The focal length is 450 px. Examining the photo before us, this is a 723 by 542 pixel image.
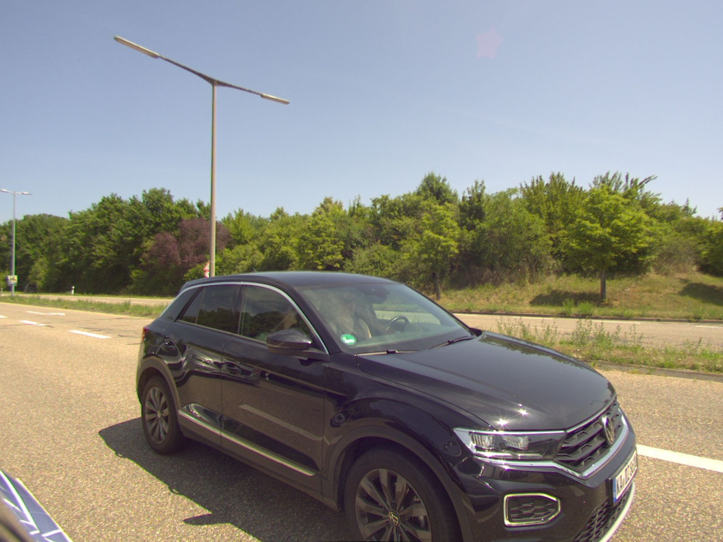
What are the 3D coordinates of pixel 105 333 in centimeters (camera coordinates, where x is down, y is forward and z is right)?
(178, 1352, -756)

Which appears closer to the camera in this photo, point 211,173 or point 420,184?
point 211,173

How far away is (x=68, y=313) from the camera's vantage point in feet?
75.5

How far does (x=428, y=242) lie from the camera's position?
27.4 metres

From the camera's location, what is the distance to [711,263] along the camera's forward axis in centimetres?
3052

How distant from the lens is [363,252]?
33.7 metres

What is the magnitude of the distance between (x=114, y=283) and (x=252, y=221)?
21617 mm

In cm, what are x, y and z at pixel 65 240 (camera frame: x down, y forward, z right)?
(-434, 6683, -4316)

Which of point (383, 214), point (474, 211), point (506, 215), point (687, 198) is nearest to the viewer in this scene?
point (506, 215)

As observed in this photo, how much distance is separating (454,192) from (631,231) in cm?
1767

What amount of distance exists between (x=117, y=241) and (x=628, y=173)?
192ft

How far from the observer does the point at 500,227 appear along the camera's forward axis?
2964cm

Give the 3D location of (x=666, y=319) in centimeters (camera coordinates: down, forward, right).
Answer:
(169, 1604, 1102)

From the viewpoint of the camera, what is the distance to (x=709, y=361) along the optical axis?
675cm

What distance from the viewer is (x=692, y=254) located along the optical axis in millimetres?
27809

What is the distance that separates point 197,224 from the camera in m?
47.9

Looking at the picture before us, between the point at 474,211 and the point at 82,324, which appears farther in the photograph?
the point at 474,211

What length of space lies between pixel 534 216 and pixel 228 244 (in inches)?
1294

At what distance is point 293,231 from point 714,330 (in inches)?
1262

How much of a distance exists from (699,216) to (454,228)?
18150mm

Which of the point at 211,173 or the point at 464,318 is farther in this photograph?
the point at 211,173

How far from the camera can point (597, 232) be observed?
886 inches

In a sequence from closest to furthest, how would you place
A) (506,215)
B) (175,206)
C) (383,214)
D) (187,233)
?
(506,215) → (383,214) → (187,233) → (175,206)
